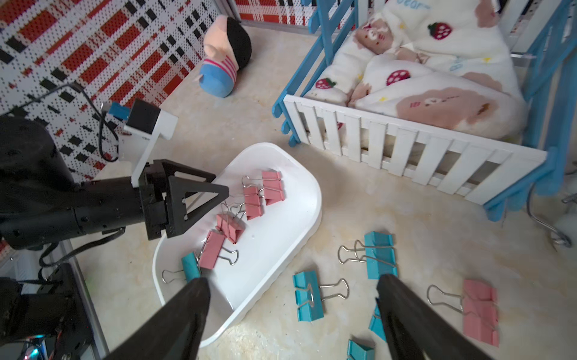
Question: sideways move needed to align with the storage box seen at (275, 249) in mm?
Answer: 24 mm left

